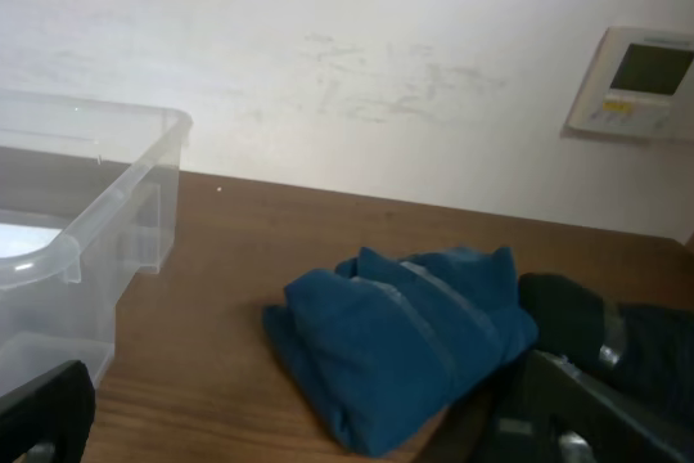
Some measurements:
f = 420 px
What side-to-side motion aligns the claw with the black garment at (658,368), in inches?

11.3 inches right

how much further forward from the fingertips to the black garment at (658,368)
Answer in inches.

7.1 inches

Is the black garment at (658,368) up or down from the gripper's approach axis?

down

